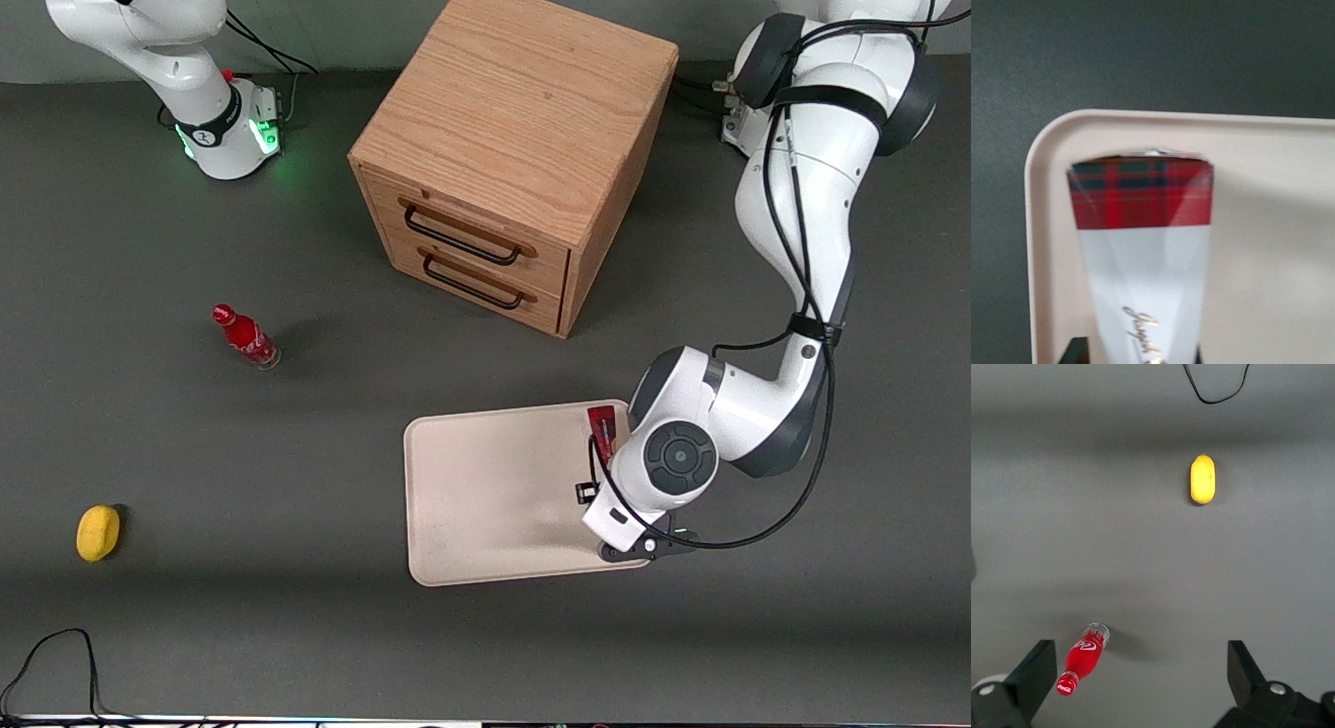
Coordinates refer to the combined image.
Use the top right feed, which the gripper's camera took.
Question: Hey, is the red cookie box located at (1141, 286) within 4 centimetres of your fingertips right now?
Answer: nope

